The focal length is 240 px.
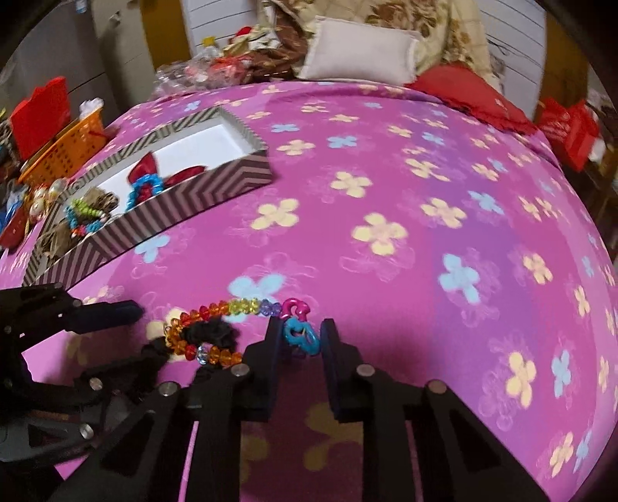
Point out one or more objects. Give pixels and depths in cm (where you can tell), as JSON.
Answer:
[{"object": "pink charm", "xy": [294, 307], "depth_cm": 13.9}, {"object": "bead bracelet", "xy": [216, 309]}, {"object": "blue charm", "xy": [299, 336], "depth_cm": 11.6}]

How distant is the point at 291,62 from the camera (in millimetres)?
638

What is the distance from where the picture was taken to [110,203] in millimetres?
225

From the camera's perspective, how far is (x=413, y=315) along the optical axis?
0.430 feet

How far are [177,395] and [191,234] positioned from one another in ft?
0.495

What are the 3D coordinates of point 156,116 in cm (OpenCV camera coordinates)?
(-41.3, -43.2, 49.8)

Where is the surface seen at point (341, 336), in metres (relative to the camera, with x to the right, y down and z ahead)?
(0.025, 0.041, 0.128)

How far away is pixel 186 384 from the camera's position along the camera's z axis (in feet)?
0.380

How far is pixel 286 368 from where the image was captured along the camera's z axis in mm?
120

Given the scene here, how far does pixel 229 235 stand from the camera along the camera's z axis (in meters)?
0.181

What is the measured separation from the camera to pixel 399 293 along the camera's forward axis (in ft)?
0.461

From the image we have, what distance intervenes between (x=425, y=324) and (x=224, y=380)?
4.61 inches

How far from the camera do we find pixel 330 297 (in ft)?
0.471

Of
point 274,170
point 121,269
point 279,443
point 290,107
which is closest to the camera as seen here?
point 279,443

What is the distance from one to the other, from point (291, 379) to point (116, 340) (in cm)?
13.4

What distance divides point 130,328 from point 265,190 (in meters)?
0.166

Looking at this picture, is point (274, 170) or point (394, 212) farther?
point (274, 170)

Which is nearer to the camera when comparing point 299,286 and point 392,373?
point 392,373
